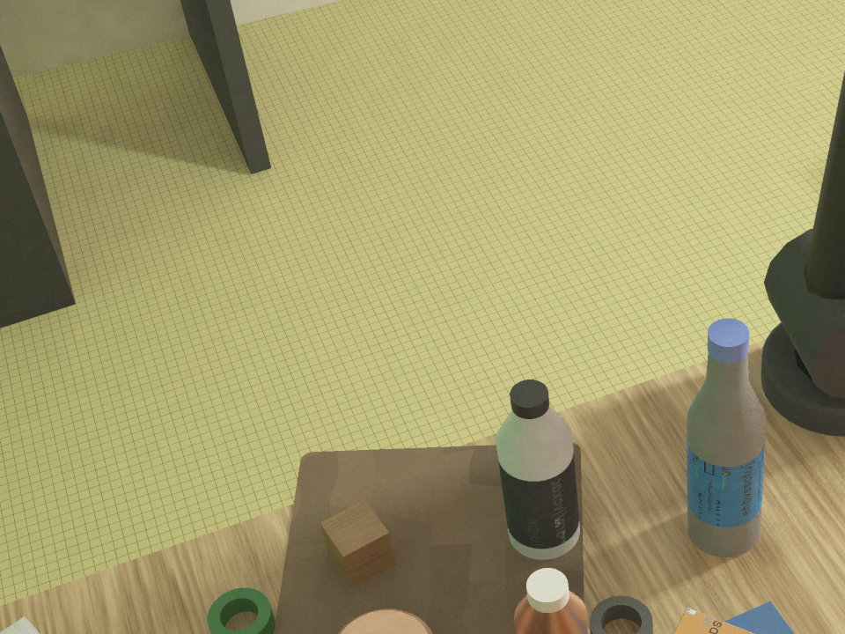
> In three-dimensional space, how far apart are the bottle near (538, 475) and the cube near (358, 543)? Answer in m.
0.17 m
> the bottle near (538, 475) further than 2 m from cam
True or false?
False
> the camera and the spot at (79, 398) less than 4 m apart? True or false?
True
